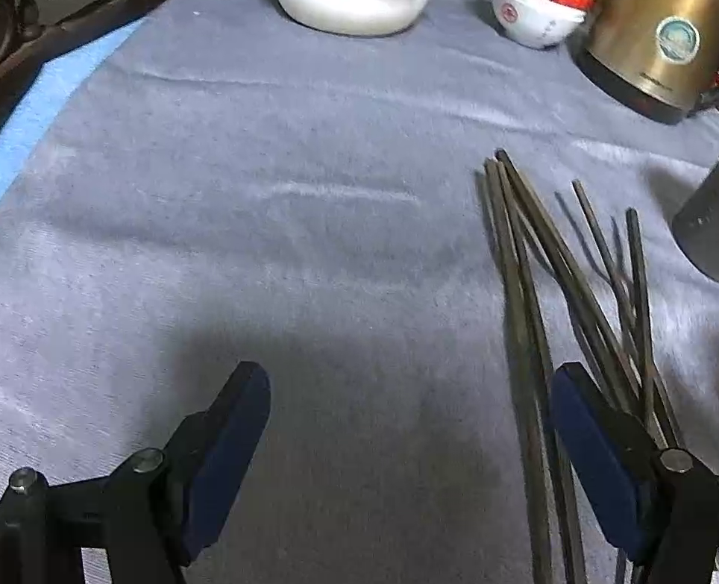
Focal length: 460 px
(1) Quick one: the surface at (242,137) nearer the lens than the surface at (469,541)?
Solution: No.
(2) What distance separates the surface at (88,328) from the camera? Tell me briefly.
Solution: Somewhere near 6.8 inches.
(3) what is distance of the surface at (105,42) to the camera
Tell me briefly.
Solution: That's 12.1 inches.
